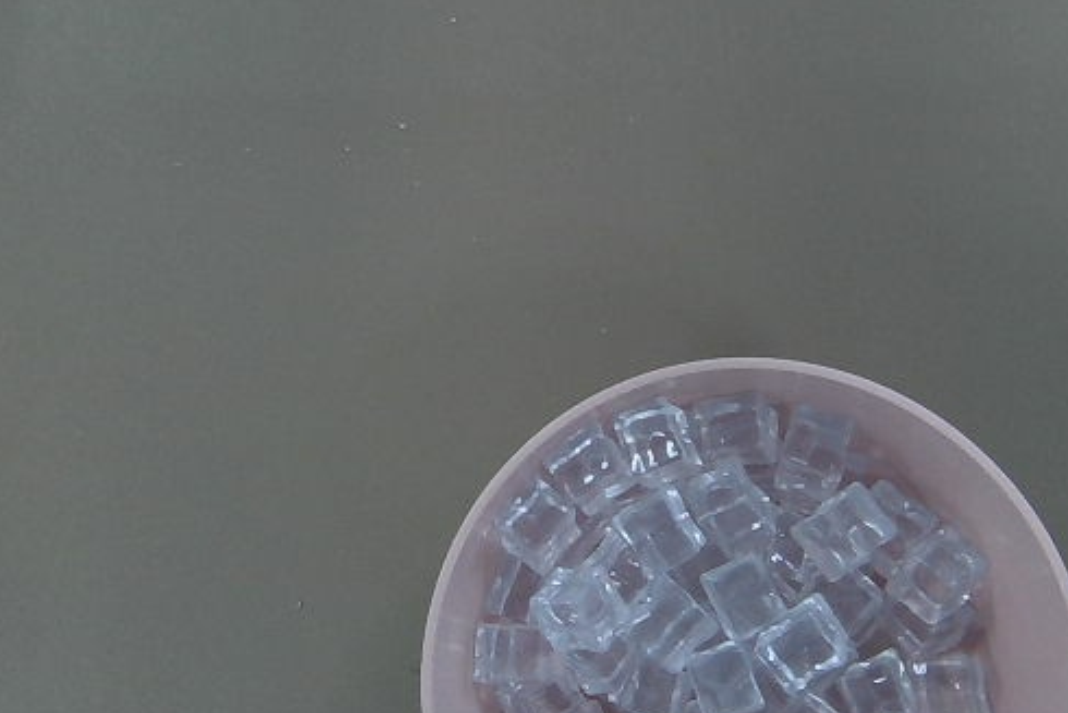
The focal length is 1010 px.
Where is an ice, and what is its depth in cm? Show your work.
Location: (875, 687)
Edges: (848, 708), (909, 684)
Span in pixels = √((909 - 848)² + (708 - 684)²) = 66 px
Actual span ≈ 2.2 cm
Depth = focal length · actual span / span in pixels = 1010 · 2.2 / 66 = 33.7 cm
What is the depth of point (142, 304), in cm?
42.9
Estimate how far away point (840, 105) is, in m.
0.41
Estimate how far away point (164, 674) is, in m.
0.42
